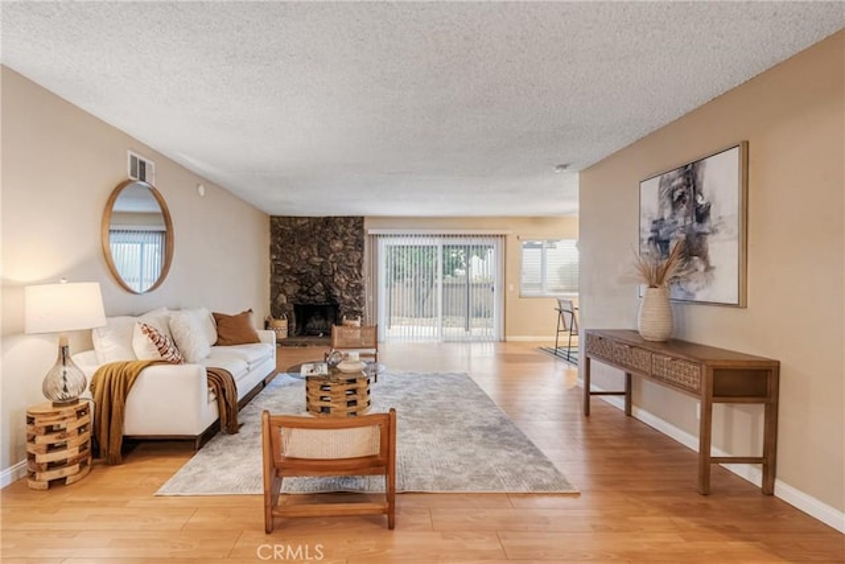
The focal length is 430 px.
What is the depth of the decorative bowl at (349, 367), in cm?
321.9
